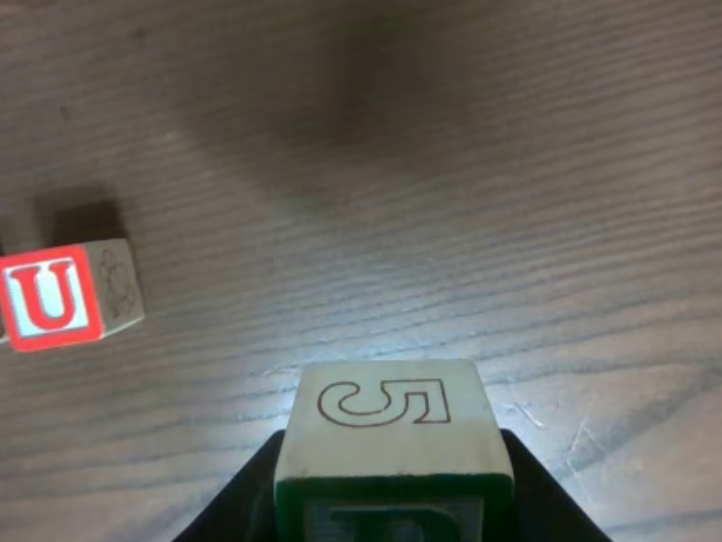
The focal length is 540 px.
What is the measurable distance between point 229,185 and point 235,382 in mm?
72

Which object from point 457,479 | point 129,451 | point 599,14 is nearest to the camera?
point 457,479

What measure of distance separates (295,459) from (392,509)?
0.01m

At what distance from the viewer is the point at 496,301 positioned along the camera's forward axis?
19.6 centimetres

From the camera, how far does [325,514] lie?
0.231 feet

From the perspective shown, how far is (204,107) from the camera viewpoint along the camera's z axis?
7.54 inches

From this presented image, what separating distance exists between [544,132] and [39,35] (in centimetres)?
17.9

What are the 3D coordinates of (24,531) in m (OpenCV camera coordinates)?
(-0.130, 0.101, 0.213)

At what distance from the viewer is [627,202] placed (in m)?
0.19

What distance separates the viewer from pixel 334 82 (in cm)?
18.9

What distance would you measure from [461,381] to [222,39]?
153 millimetres

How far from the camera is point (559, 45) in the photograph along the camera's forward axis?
0.605 ft

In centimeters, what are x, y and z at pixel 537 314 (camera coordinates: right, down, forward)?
(6.5, 1.6, 19.6)

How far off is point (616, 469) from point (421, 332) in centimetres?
9.2

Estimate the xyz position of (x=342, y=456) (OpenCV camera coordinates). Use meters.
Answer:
(-0.002, 0.025, 0.073)

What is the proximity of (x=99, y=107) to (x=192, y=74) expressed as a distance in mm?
35

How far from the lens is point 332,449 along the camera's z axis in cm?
7.5

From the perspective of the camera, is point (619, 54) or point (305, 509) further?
point (619, 54)

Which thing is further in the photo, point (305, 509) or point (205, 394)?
point (205, 394)

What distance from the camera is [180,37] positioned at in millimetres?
189

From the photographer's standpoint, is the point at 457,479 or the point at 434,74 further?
the point at 434,74

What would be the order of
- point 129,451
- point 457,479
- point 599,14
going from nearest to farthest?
point 457,479 → point 599,14 → point 129,451

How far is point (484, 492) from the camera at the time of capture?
0.07 meters
